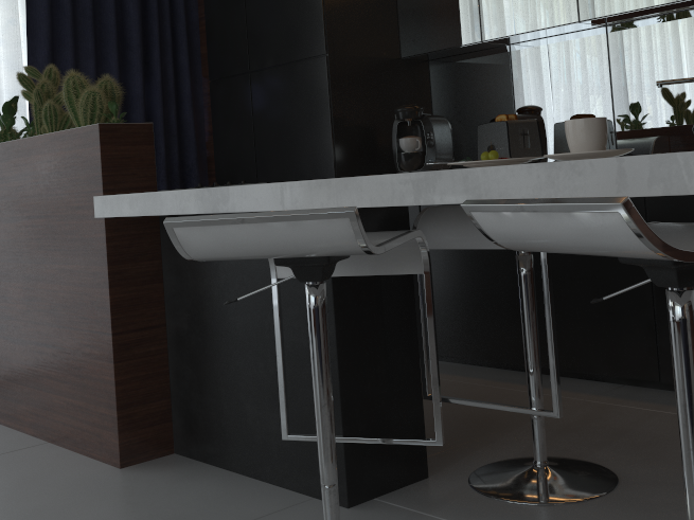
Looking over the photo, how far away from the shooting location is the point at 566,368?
3.37 metres

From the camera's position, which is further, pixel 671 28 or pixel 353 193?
pixel 671 28

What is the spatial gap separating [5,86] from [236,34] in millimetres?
1133

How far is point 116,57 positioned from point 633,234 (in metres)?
3.69

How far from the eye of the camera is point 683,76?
361cm

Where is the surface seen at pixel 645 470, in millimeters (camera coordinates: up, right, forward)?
(-505, 723, 2370)

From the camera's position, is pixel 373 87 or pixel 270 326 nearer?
pixel 270 326

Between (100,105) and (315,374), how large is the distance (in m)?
1.25

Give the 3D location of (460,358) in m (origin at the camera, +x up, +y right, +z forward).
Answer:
(-0.38, 0.45, 3.79)

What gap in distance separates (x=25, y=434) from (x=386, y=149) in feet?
6.76

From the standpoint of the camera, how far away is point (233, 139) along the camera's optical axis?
468 cm

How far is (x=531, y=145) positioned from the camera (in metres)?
3.81

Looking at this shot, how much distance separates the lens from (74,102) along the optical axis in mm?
2729

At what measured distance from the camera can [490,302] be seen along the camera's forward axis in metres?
3.59

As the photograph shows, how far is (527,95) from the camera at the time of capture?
4.16 meters

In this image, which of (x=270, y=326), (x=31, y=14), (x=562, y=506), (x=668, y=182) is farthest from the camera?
(x=31, y=14)

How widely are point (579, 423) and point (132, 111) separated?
2.73 metres

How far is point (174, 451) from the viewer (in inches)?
110

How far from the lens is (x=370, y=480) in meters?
2.29

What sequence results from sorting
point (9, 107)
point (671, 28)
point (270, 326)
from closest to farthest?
point (270, 326) → point (9, 107) → point (671, 28)

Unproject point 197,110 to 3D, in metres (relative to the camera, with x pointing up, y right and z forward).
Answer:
(0.78, -0.78, 4.84)

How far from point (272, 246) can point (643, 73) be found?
255 cm

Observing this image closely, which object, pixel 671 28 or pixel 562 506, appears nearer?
pixel 562 506
